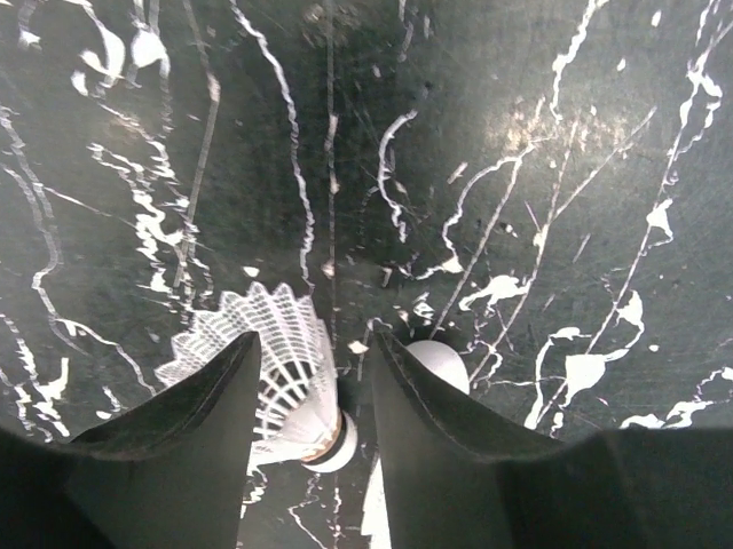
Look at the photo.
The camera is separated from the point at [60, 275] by 6.9 in.
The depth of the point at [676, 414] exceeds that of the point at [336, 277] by 1.0 in.
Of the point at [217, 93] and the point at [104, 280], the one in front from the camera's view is the point at [217, 93].
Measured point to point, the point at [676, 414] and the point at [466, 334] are 3.4 in apart.
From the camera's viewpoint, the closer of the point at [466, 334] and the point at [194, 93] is the point at [194, 93].
